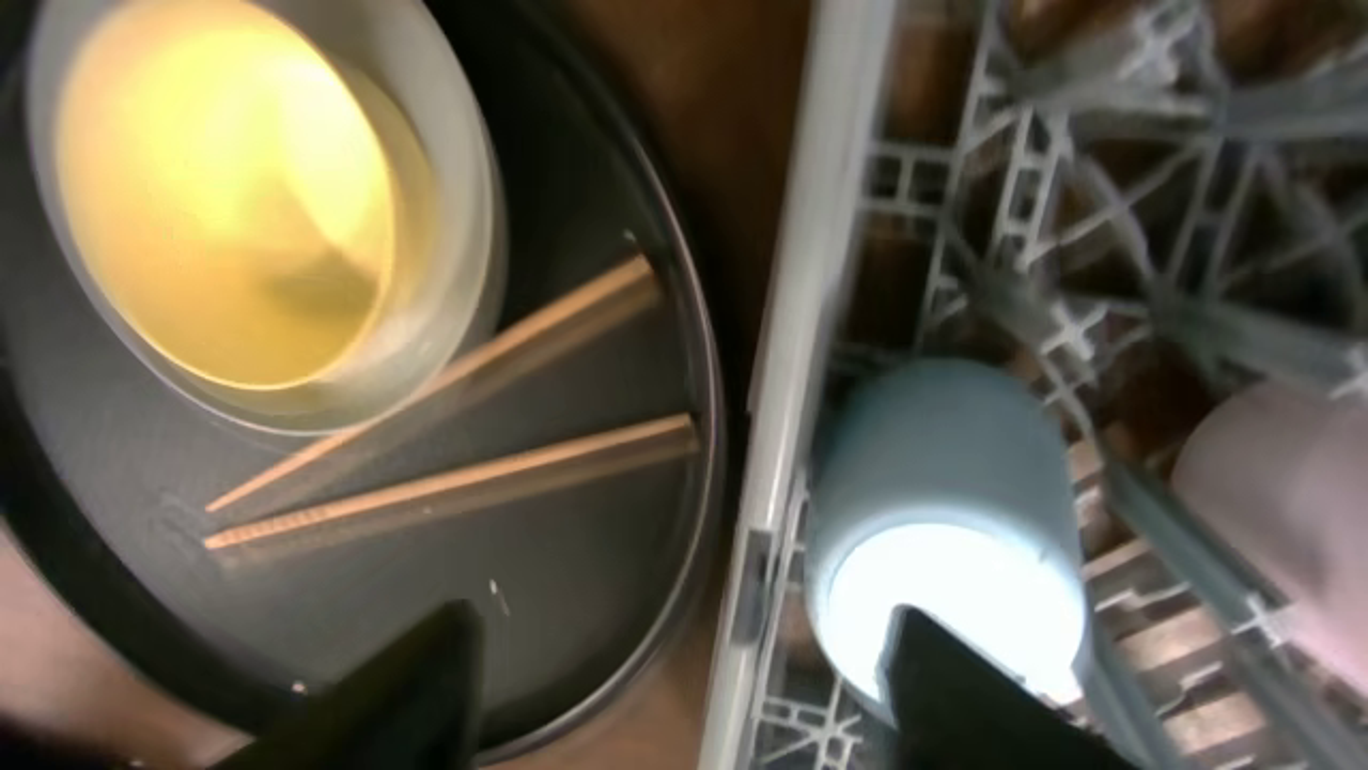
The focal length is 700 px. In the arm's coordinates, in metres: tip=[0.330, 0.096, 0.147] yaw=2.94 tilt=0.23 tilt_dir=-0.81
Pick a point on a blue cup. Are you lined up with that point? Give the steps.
Blue cup: at (939, 533)
Spot straight below the gripper: (733, 461)
Error right in the picture ≈ 0.042 m
Error up in the picture ≈ -0.008 m
Picture right, in the arm's axes = (cos(yaw), sin(yaw)) = (cos(2.94), sin(2.94)) = (-0.980, 0.200)
Picture up, in the arm's axes = (-sin(yaw), cos(yaw)) = (-0.200, -0.980)
Move = error right × picture right + error up × picture up = 0.042 × (-0.980, 0.200) + (-0.008) × (-0.200, -0.980) = (-0.040, 0.016) m
Target = tip + move = (0.330, 0.096) + (-0.040, 0.016) = (0.290, 0.112) m
Length of the move = √((-0.040)² + 0.016²) = 0.043 m
Lined up (within 0.02 m)? 0.043 ≥ 0.02, so no
